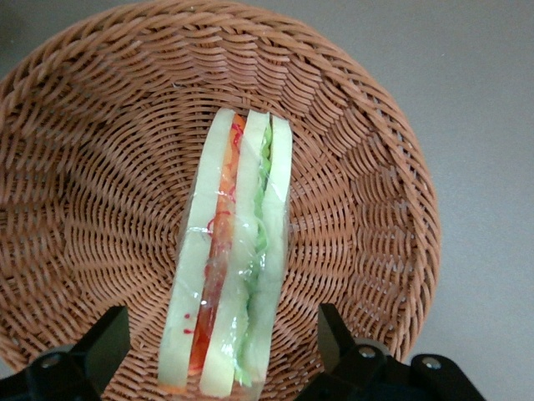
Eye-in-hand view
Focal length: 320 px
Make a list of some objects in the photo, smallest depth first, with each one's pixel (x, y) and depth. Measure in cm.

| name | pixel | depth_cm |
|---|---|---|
| wrapped sandwich | [216, 341] | 12.6 |
| brown wicker basket | [103, 126] | 22.2 |

